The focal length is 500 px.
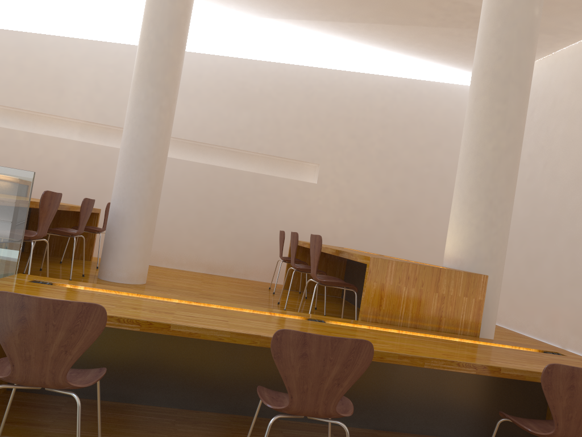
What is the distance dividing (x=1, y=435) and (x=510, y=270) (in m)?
5.34

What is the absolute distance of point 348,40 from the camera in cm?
644

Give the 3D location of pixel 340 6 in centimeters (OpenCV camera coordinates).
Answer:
(54, -232, 553)

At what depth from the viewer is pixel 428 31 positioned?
5733 millimetres

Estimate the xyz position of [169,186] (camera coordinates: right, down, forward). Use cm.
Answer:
(-153, -40, 638)

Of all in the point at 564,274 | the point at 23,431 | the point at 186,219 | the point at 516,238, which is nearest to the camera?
the point at 23,431

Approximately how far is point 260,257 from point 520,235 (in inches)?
124

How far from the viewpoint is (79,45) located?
20.4ft

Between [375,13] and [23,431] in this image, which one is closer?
[23,431]

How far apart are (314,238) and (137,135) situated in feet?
6.55

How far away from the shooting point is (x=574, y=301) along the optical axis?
15.7 feet

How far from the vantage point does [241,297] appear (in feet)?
15.6

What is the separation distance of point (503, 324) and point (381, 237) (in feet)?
6.04

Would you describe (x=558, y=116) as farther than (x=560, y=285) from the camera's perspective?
Yes

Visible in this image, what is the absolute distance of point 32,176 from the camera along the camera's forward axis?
2.68m

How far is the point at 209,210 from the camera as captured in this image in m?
6.45

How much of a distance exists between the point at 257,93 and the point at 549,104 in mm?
3481

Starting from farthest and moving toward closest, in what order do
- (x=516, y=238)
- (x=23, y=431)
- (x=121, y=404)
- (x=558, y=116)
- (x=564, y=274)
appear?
(x=516, y=238)
(x=558, y=116)
(x=564, y=274)
(x=121, y=404)
(x=23, y=431)

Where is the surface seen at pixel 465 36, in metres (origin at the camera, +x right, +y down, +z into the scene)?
(1.98, -2.06, 5.72)

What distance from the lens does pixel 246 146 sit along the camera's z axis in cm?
653

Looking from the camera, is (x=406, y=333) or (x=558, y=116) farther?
(x=558, y=116)

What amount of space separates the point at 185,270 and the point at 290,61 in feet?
10.1

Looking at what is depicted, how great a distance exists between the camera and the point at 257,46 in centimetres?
668
